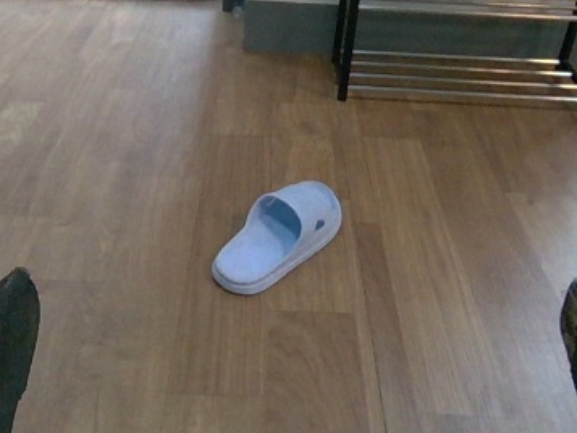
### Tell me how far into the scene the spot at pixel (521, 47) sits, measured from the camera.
Estimated at 55.7 in.

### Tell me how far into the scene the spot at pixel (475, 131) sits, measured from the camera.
Estimated at 45.2 in.

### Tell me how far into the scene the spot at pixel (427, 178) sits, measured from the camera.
Estimated at 39.8 in.

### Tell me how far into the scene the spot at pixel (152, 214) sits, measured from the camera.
Estimated at 35.0 in.

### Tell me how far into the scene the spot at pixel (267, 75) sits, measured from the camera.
Estimated at 50.8 in.

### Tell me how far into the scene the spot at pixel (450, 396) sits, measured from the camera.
Estimated at 27.6 in.

